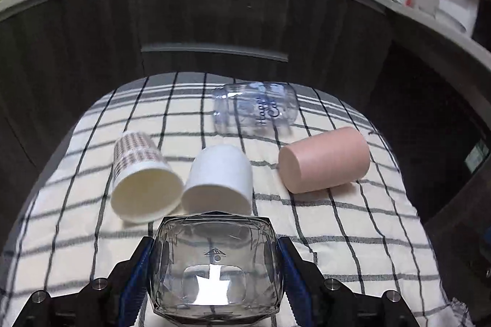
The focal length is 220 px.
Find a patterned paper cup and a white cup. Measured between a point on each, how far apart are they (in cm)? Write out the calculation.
Patterned paper cup: pixel (141, 181), depth ≈ 19.4 cm
White cup: pixel (220, 179), depth ≈ 18.9 cm
Difference across the image ≈ 7.0 cm
Depth difference = 19.4 - 18.9 = 0.5 cm
Distance = √(difference across the image² + depth difference²) = √(7.0² + 0.5²) = 7.0 cm
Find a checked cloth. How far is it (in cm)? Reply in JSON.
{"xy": [346, 250], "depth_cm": 21.7}
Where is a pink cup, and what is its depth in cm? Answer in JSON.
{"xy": [326, 159], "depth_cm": 22.7}
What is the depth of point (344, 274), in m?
0.199
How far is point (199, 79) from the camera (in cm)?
43.5
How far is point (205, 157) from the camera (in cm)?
21.4
